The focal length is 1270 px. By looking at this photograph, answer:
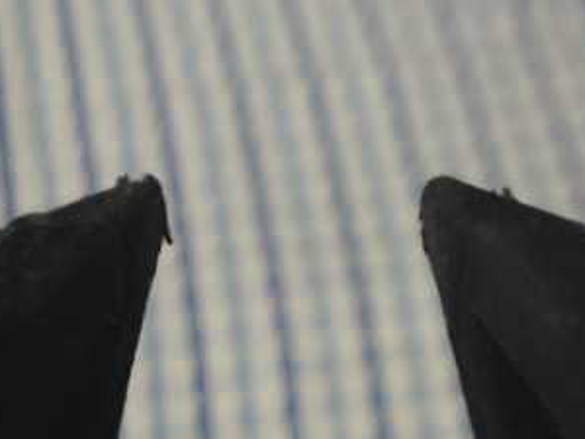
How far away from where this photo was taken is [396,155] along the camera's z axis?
43.3cm

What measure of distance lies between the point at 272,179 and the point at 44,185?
76 millimetres

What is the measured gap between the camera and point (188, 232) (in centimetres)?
41.7

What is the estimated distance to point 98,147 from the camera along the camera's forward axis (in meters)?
0.43

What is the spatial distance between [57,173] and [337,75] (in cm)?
10.3

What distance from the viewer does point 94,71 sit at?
43.9 centimetres

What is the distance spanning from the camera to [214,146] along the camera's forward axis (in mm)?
430

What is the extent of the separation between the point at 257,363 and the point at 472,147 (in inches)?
4.22

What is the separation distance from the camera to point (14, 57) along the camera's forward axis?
0.44m

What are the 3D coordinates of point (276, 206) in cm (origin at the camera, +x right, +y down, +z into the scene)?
(-0.5, -0.4, 42.3)

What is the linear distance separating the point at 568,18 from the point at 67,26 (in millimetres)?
181

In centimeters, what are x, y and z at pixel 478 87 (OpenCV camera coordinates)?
(6.5, -4.7, 44.7)

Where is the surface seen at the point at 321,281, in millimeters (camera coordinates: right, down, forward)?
(10, 20, 413)

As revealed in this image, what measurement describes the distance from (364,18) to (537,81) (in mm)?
65

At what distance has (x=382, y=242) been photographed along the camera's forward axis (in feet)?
1.38

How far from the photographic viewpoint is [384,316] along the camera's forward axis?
41.0 centimetres

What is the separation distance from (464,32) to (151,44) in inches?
4.42

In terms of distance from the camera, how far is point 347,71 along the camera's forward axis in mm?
446
